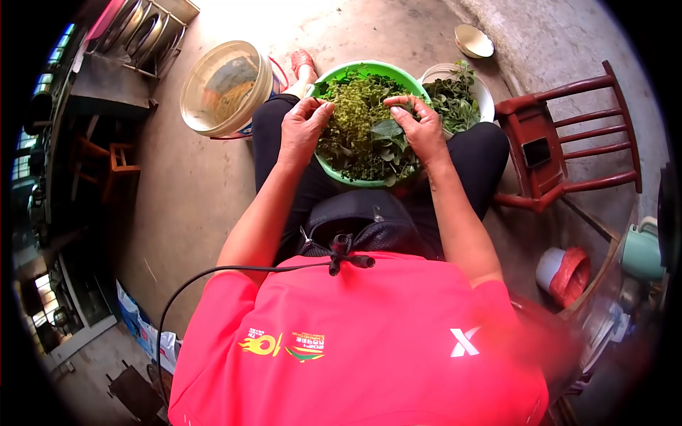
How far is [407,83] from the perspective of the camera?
483 mm

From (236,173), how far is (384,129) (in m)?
0.751

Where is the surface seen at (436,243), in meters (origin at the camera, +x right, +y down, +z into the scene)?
(0.170, 0.049, 0.370)

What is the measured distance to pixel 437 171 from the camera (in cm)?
31.1

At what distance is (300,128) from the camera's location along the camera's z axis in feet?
1.039

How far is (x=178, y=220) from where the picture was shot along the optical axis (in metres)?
0.855

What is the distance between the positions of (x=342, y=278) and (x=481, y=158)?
12.69 inches

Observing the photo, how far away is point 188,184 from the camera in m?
0.836

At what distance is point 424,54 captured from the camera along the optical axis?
69.1 cm

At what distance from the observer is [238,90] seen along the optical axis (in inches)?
27.13

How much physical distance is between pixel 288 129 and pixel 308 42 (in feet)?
2.455

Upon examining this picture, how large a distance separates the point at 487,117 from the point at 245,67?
2.778 feet

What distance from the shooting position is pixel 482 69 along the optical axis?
676mm

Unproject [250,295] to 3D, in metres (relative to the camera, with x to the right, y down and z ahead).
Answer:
(-0.113, 0.097, 0.238)

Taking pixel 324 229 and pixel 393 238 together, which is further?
pixel 324 229

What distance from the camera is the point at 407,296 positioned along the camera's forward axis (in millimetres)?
209

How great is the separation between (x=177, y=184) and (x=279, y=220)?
0.880 m

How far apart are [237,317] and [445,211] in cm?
32.8

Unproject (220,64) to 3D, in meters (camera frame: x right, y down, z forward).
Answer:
(-0.407, -0.508, 0.502)
